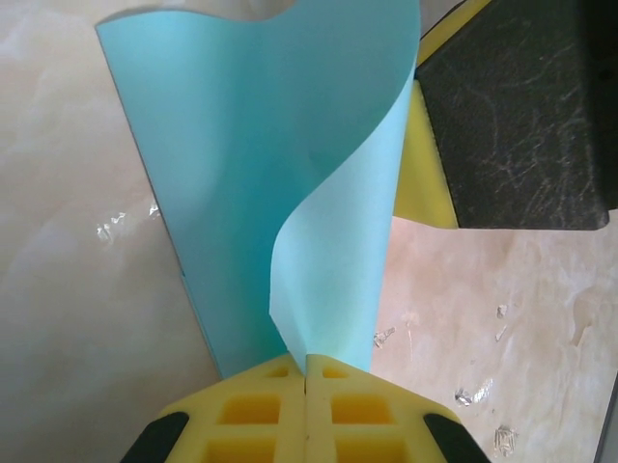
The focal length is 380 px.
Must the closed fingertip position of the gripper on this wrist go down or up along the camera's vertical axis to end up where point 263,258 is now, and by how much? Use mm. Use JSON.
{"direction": "up", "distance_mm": 28}

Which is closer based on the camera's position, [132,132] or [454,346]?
[132,132]

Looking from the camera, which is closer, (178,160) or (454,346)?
(178,160)

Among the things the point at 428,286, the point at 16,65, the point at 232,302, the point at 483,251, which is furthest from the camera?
the point at 483,251

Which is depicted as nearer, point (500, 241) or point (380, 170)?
point (380, 170)

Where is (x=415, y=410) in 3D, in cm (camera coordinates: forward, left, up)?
(6.4, -1.9, -3.0)

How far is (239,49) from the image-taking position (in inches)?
3.79

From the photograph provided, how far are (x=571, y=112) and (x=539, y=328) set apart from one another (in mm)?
159

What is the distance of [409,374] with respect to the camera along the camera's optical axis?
0.440ft

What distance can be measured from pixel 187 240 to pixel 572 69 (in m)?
0.086

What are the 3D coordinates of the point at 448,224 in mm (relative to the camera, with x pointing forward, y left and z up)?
(89, -34, 2)

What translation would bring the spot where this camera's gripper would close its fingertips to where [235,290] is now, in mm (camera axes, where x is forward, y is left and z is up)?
(2, 18, 20)

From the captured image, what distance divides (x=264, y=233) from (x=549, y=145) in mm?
66

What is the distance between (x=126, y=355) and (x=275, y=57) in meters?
0.078

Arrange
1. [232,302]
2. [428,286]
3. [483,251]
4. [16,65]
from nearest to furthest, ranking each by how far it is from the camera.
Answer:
[16,65]
[232,302]
[428,286]
[483,251]

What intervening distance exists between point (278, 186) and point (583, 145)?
0.065 m

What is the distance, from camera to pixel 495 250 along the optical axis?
173mm

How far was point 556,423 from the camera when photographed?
203 millimetres

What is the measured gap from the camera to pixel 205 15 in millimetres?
93

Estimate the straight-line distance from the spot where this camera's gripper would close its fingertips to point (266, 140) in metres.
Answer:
0.058

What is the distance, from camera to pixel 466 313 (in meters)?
0.157

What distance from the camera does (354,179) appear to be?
0.250 feet

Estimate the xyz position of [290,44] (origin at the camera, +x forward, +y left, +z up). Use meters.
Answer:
(0.092, 0.003, 0.046)

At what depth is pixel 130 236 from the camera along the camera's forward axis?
82 mm

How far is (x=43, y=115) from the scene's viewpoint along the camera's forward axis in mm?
74

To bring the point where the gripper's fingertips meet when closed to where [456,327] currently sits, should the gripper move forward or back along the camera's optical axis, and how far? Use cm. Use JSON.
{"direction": "forward", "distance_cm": 5.8}

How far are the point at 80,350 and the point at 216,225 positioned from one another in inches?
1.54
